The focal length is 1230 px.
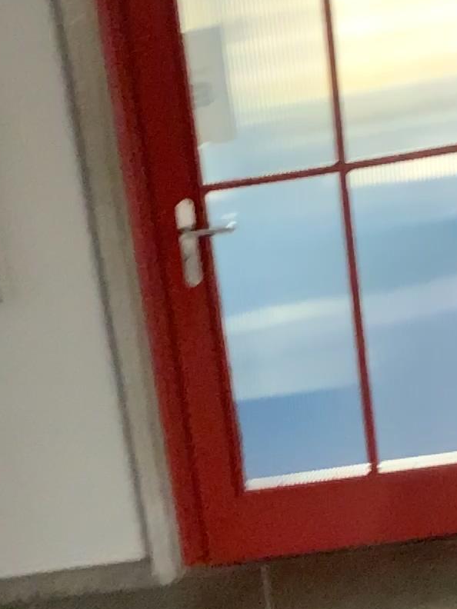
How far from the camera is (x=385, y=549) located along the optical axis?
138 inches

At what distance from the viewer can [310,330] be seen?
342 cm

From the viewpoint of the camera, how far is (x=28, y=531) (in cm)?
347

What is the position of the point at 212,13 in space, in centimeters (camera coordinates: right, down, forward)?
(-4, -76, 328)

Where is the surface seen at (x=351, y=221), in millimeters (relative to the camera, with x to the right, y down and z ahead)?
(330, -225, 3387)

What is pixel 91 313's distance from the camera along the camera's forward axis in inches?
133

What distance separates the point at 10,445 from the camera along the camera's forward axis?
135 inches

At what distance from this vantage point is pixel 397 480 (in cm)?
352

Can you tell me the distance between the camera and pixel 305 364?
3442mm

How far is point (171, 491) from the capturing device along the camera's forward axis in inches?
138

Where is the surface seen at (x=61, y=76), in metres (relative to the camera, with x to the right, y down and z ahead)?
(-0.43, -0.59, 3.24)

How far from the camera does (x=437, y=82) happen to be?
3339 mm
